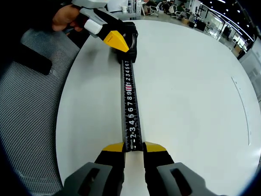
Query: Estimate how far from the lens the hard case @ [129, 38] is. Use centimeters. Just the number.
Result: 15
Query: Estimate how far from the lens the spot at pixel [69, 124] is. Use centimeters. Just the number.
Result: 14
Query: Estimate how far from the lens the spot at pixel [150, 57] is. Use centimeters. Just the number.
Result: 21
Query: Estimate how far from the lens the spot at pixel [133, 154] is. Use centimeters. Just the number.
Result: 12
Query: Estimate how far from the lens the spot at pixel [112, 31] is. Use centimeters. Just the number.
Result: 13
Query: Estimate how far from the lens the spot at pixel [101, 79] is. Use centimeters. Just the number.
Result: 18
